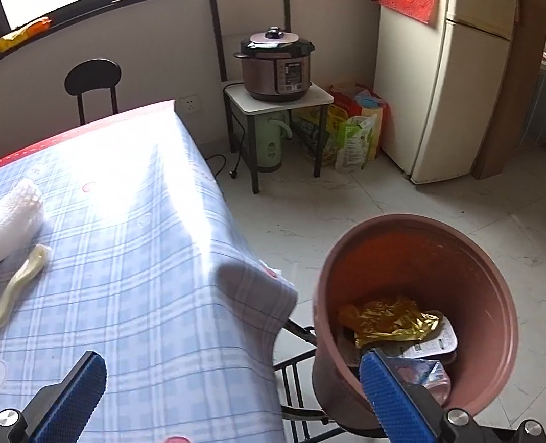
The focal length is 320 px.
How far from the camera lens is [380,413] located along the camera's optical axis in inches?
3.42

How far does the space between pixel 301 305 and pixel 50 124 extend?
1361mm

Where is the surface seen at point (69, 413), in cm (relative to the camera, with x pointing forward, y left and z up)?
(6.5, 5.9, -5.6)

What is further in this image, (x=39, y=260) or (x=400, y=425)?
(x=39, y=260)

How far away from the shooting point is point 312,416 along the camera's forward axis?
1.324 feet

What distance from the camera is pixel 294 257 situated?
1.21 m

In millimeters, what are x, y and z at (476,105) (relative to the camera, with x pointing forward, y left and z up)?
(1213, -996, 587)

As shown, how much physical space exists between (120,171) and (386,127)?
1.49 meters

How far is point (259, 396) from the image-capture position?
0.667 feet

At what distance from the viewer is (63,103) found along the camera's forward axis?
3.687ft

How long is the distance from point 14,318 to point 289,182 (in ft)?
4.40

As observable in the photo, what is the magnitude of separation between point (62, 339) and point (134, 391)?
0.10 metres

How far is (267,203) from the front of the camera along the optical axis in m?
1.41

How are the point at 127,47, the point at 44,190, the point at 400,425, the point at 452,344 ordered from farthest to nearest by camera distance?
the point at 127,47 > the point at 44,190 > the point at 452,344 > the point at 400,425

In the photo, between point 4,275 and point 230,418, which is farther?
point 4,275

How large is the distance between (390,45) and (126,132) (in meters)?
1.34

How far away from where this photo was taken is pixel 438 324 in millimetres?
376

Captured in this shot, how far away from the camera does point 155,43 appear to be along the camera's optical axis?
1145 mm

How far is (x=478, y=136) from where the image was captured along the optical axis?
137.3cm

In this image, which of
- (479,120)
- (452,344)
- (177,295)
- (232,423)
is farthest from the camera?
(479,120)

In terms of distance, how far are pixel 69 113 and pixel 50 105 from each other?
0.10 meters

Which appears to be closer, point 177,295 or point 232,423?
point 232,423

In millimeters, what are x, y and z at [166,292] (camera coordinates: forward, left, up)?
(252, 90, -60)
